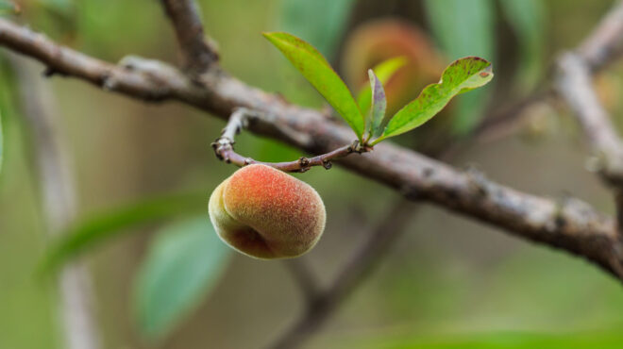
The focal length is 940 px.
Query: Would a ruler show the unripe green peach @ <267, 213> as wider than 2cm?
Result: Yep
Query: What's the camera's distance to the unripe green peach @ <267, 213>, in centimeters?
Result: Looks like 35cm.
